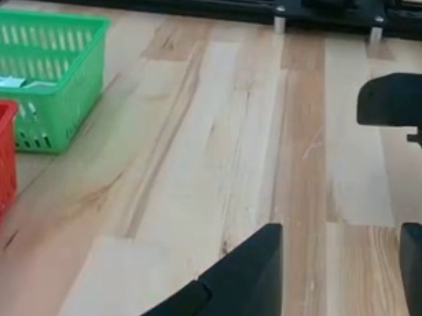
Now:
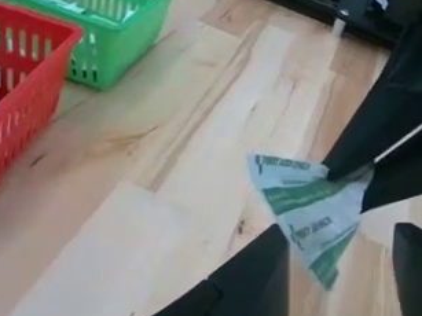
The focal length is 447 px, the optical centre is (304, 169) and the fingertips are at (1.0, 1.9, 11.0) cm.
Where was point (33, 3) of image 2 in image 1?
out of view
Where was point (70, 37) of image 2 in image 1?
[6, 113]
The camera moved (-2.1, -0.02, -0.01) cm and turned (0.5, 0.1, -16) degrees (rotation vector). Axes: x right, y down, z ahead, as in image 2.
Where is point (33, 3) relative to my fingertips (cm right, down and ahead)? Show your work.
Match in image 1: out of view, so can't triangulate
Depth by eye ≈ 25.6 cm
Right of the camera ≈ -15.7 cm
Down from the camera ≈ -9.6 cm
Offset = (right, down, depth) - fingertips = (-15.7, -9.6, 25.6) - (1.0, 1.9, 11.0) = (-16.7, -11.5, 14.6) cm
Is that point where the fingertips would close? no
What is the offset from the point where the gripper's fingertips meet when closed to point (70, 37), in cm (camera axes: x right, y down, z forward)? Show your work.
Match in image 1: (6, 113)
Lens distortion: small
Corrected for the turn = (6, 113) rotated by (-0.5, -0.1, 16) degrees = (32, 37)
Parallax in x = 32 - 70 = -38 px
Pixels from centre = 32 - 304 = -272 px
Depth = (focal length * move right - pixels from centre * move ahead) / parallax = (447 * (-2.1) - (-272) * (-0.01)) / (-38) = (-938.7 - 2.72) / (-38) = -941.42 / (-38) = 24.8 cm
Right of the camera = (x - centre x) * depth / focal length = (70 - 304) * 24.8 / 447 = -13.0 cm
Down from the camera = (y - centre y) * depth / focal length = (37 - 169) * 24.8 / 447 = -7.3 cm
Offset = (right, down, depth) - fingertips = (-13.0, -7.3, 24.8) - (1.0, 1.9, 11.0) = (-14.0, -9.2, 13.8) cm
Is that point where the fingertips would close? no
